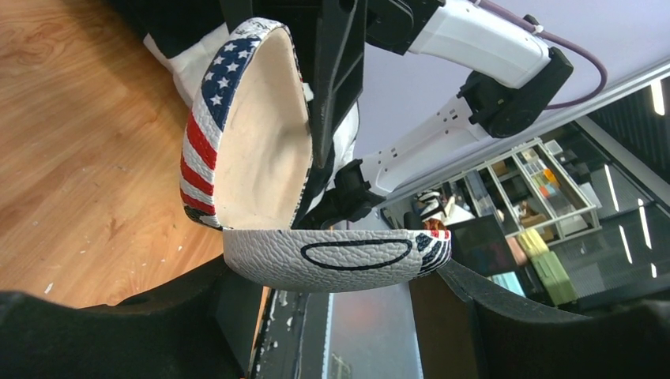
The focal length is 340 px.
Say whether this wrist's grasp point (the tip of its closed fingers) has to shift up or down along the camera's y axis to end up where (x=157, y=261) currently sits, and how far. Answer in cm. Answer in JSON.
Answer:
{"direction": "down", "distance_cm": 5.2}

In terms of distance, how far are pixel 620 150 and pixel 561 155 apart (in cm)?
59.7

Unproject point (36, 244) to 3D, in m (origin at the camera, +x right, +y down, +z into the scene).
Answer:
(-0.240, 0.040, 0.265)

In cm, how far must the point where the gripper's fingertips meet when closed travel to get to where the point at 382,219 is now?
89.0

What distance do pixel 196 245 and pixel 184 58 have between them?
0.740ft

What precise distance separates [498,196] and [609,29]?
13.313 ft

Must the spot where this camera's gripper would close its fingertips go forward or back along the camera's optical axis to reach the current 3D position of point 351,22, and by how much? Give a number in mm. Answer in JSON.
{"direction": "forward", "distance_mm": 27}

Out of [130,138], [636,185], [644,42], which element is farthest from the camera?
[636,185]

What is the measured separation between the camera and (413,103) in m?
0.83

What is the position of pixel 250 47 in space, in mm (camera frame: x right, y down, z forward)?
(-25, -40, 94)

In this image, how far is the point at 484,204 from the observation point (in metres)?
4.44

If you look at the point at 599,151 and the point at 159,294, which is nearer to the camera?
the point at 159,294

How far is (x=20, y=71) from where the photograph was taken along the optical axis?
12.29 inches

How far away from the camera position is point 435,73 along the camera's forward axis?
2.564 ft

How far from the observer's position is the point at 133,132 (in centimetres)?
39.0

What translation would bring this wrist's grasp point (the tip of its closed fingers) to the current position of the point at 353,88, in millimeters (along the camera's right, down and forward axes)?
(9, -85, 67)

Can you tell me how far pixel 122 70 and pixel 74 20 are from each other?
0.218 feet

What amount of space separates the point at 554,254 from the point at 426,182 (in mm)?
3681

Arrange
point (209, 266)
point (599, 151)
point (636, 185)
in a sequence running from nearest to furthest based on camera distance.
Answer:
1. point (209, 266)
2. point (636, 185)
3. point (599, 151)

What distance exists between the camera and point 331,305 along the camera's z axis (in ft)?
1.90

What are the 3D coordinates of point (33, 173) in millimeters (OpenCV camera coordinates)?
(-260, -17, 285)

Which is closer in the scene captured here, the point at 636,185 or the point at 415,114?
the point at 415,114

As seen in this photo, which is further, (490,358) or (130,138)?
(130,138)

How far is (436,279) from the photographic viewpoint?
0.10 metres

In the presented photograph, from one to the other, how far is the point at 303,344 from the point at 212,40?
1.364 feet

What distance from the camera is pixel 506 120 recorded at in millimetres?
434

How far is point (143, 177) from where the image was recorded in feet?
1.23
